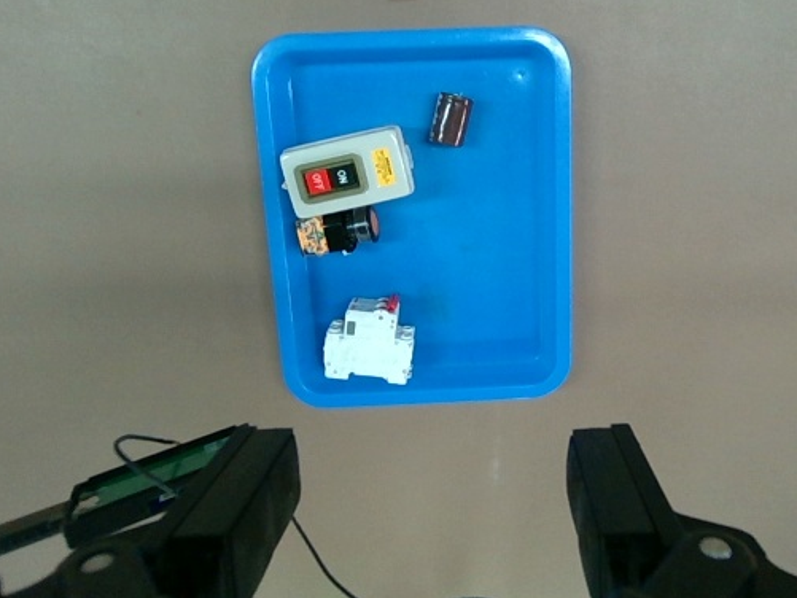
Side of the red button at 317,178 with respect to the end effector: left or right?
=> Left.
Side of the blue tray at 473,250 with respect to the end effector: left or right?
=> Right.
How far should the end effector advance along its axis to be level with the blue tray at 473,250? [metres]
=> 0.408 metres.
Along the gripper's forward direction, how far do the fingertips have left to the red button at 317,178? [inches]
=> 13.3 inches.
